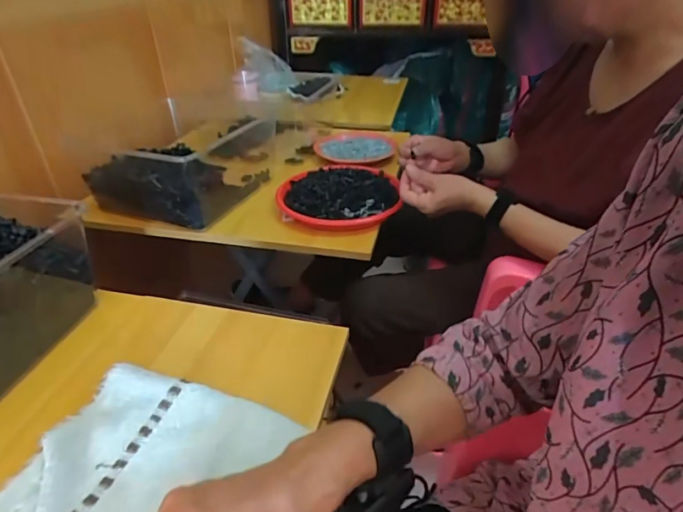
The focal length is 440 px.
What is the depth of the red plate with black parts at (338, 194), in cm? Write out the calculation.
Edges: (275, 202), (402, 202)
Physical size ~ 23.9 cm
Apparent size = 402 - 275 = 127 px
Distance = focal length * physical size / apparent size = 440 * 23.9 / 127 = 82.8 cm
